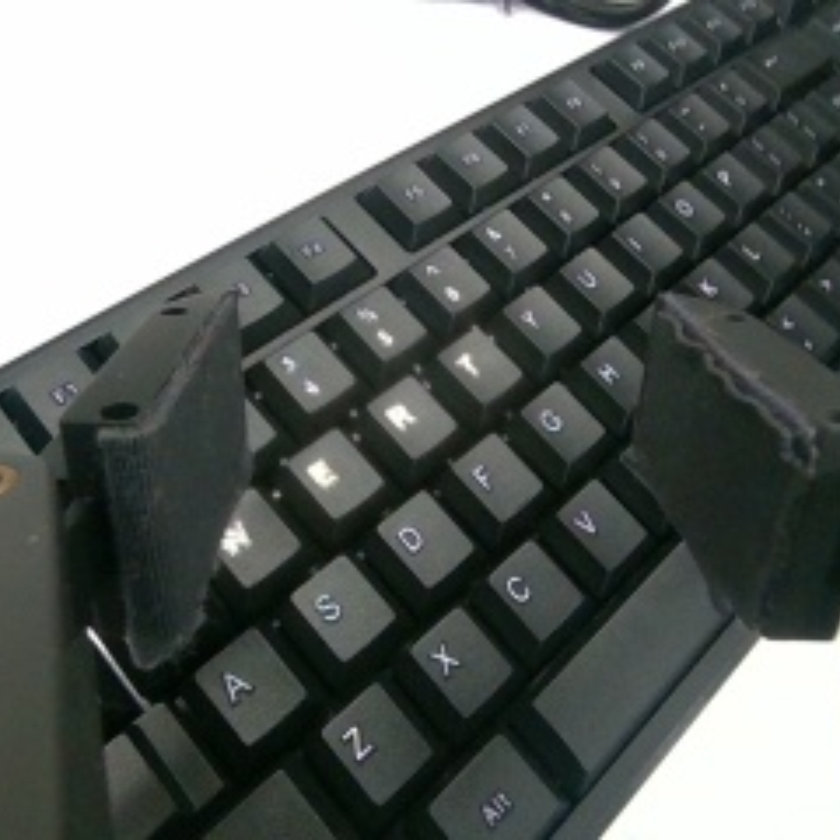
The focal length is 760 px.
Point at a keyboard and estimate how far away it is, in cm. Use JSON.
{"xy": [831, 166], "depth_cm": 20.4}
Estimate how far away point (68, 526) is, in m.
0.07
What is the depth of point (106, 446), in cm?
7.5
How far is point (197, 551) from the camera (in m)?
0.09
